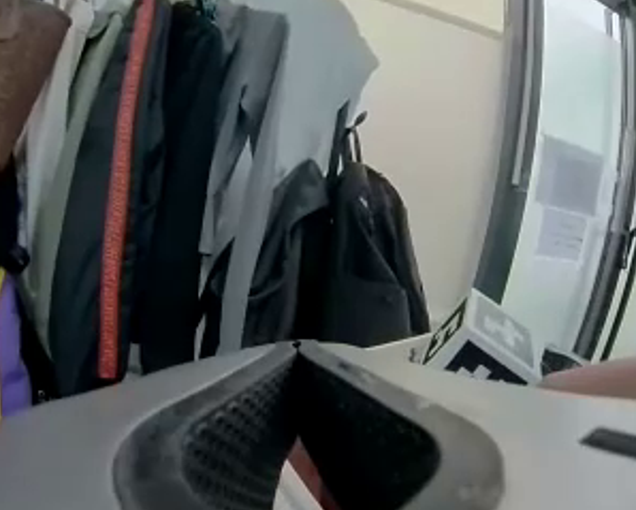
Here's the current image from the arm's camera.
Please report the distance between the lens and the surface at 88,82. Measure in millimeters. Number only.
374
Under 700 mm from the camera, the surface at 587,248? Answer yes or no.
No.
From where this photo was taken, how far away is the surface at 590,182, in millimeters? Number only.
1275
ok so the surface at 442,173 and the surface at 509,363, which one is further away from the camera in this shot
surface at 442,173
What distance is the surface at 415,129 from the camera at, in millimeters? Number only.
1134
